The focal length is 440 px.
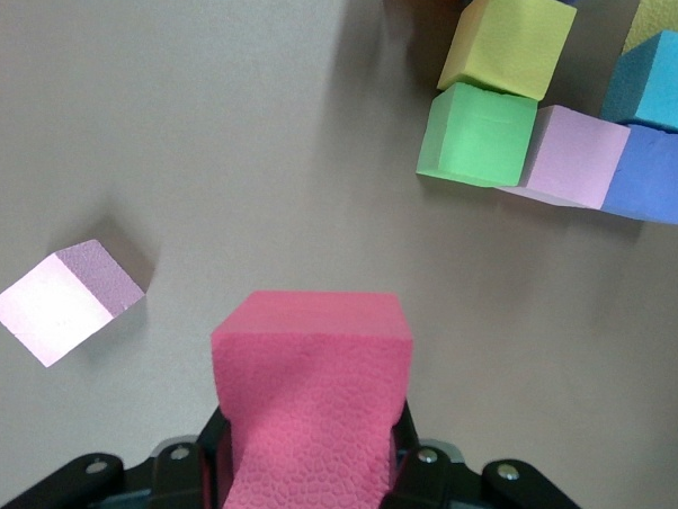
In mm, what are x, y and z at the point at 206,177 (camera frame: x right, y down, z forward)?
(-106, -62, 351)

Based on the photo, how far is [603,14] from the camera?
13.67 inches

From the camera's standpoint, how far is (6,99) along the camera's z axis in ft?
1.09

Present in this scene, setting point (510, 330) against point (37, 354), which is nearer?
point (37, 354)

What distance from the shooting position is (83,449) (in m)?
0.39

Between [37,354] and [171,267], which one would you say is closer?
[37,354]

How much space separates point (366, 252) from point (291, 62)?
0.530 feet

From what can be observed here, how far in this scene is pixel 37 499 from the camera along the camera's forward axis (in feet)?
0.31

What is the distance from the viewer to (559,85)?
0.35 meters

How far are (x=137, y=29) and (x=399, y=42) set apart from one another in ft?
0.65

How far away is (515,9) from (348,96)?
0.13 m

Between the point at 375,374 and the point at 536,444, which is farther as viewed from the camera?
the point at 536,444

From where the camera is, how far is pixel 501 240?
1.233 ft

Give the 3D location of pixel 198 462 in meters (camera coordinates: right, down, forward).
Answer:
(-0.036, 0.053, 0.110)

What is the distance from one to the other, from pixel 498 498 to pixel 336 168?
0.29 metres

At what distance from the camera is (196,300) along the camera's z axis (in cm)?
36.9

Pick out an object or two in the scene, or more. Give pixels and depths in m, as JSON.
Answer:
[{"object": "green block", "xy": [476, 134], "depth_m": 0.300}, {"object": "red block", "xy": [313, 383], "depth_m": 0.129}]

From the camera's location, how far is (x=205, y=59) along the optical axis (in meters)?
0.34
